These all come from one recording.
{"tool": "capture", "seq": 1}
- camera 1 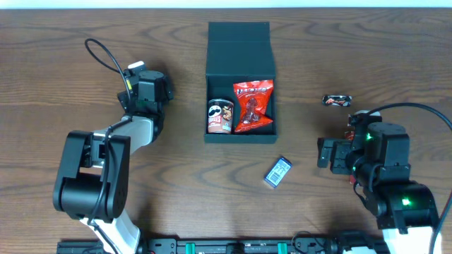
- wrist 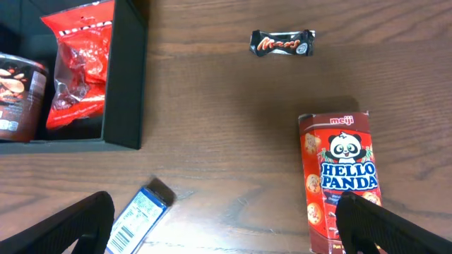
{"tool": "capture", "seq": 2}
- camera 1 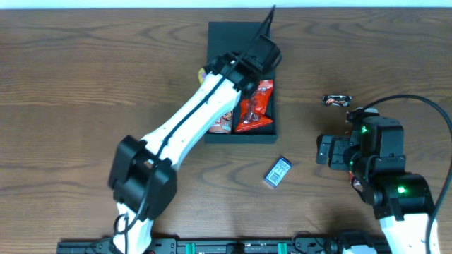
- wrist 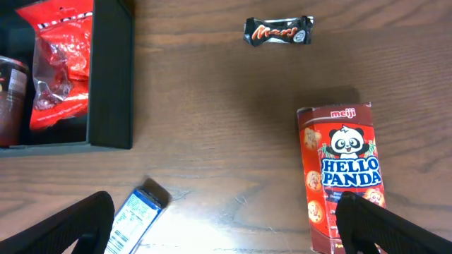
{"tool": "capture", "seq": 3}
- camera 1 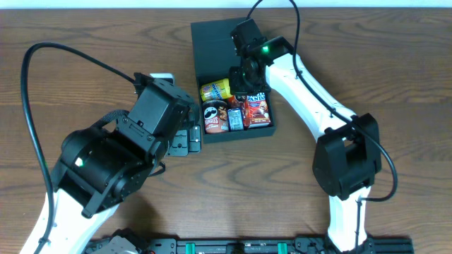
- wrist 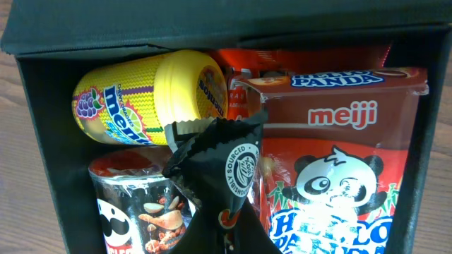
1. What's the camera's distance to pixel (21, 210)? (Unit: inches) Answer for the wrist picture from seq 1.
11.3
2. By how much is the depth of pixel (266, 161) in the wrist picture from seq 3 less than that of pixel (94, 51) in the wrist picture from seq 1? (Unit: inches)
6.9
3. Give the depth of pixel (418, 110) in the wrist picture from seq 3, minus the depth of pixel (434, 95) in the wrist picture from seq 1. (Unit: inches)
-7.7
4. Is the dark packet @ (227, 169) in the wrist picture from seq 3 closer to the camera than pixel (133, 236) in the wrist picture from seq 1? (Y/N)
Y
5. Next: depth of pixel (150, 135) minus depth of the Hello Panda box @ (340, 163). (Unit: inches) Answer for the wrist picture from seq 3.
1.7
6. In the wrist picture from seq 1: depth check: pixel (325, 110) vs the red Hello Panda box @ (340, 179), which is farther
pixel (325, 110)
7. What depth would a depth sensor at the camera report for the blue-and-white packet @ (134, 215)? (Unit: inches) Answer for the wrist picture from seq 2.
9.6
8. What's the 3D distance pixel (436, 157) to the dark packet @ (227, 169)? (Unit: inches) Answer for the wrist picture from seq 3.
7.0
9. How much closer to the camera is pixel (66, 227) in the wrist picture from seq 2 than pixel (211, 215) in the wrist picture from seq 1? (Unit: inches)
7.8
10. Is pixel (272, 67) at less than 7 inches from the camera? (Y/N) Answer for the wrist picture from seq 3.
Y
